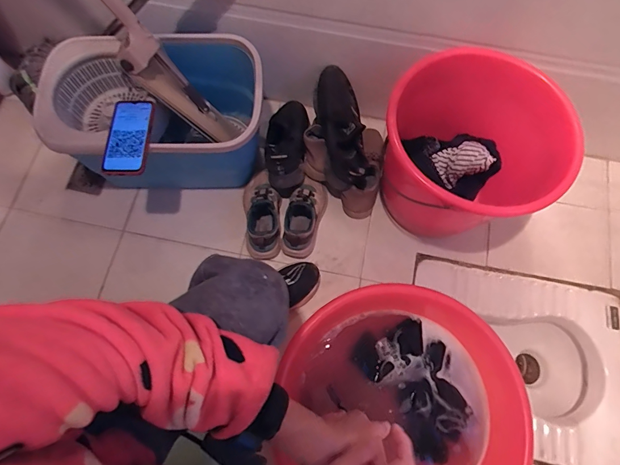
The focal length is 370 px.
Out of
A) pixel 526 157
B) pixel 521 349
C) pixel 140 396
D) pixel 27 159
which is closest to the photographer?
pixel 140 396

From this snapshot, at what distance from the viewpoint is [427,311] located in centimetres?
82.7

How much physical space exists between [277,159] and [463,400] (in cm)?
66.5

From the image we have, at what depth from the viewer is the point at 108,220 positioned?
39.61 inches

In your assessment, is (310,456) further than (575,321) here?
No

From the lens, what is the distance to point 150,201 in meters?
0.99

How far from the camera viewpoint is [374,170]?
0.94 m

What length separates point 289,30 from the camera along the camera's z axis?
868mm

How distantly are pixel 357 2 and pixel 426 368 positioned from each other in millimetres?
784

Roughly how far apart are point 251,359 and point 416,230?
629 mm

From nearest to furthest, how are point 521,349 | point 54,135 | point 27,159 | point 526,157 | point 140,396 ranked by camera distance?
1. point 140,396
2. point 54,135
3. point 526,157
4. point 27,159
5. point 521,349

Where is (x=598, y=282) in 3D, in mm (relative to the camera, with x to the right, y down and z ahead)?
(742, 129, 963)

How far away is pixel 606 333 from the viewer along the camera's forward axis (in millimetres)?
927

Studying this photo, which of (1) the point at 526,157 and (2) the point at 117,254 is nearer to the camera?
(1) the point at 526,157

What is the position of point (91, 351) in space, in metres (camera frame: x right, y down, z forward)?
(-0.162, 0.089, 0.278)

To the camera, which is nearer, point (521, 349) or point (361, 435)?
point (361, 435)

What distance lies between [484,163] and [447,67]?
242 mm

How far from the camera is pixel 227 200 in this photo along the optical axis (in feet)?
3.18

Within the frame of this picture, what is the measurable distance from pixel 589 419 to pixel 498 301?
0.32 metres

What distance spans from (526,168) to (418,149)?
0.832 ft

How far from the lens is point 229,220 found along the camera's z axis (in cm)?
94.7

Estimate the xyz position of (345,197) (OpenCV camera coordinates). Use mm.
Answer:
(88, -87, 934)

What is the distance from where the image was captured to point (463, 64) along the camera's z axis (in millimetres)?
750
